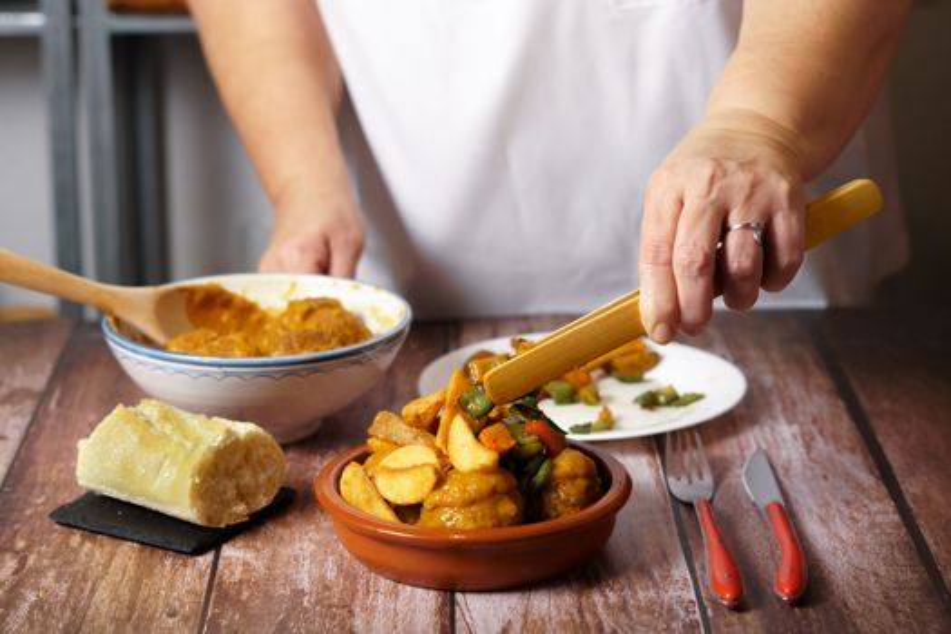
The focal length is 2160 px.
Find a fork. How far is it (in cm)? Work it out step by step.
Position in the image: (700, 497)
Opposite edges: (676, 433), (734, 605)
Size in the image = sqrt((734 - 676)**2 + (605 - 433)**2) = 182 px
Physical size ~ 10.5 cm
Distance from the camera = focal length * physical size / size in the image = 2160 * 10.5 / 182 = 124.6 cm
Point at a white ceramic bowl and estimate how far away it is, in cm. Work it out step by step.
Position in the image: (272, 379)
Opposite edges: (134, 379), (403, 339)
Size in the image = sqrt((403 - 134)**2 + (379 - 339)**2) = 272 px
Physical size ~ 16.2 cm
Distance from the camera = focal length * physical size / size in the image = 2160 * 16.2 / 272 = 128.6 cm
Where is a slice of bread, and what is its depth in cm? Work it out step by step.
Position in the image: (182, 462)
Opposite edges: (78, 446), (283, 479)
Size in the image = sqrt((283 - 78)**2 + (479 - 446)**2) = 208 px
Physical size ~ 11.5 cm
Distance from the camera = focal length * physical size / size in the image = 2160 * 11.5 / 208 = 119.4 cm
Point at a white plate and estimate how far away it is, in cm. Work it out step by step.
Position in the image: (624, 395)
Opposite edges: (421, 377), (739, 395)
Size in the image = sqrt((739 - 421)**2 + (395 - 377)**2) = 319 px
Physical size ~ 20.8 cm
Distance from the camera = focal length * physical size / size in the image = 2160 * 20.8 / 319 = 140.8 cm
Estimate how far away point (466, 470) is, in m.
1.111
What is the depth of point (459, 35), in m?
1.606
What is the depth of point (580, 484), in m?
1.128
